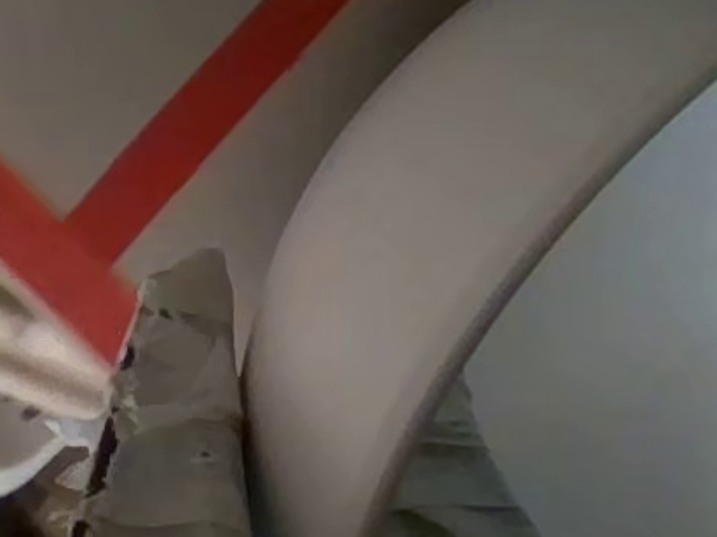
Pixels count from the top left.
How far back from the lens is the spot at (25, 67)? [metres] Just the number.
0.128

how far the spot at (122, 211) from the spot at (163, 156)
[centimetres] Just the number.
0.9

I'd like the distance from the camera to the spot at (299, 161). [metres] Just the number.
0.158

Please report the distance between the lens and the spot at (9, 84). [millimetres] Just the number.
127

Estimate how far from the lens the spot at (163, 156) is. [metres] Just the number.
0.144

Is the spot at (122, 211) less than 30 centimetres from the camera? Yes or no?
yes

